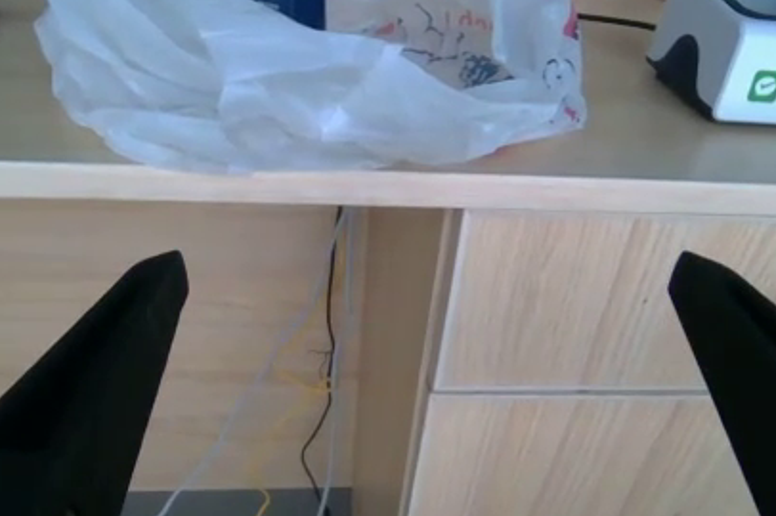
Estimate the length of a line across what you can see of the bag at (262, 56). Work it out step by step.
True span ≈ 28.6 cm
Edges: (46, 56), (580, 56)
Span in pixels = 580 − 46 = 534 px
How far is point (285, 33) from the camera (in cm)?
20.1
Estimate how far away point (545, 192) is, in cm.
28.9
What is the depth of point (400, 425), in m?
0.48
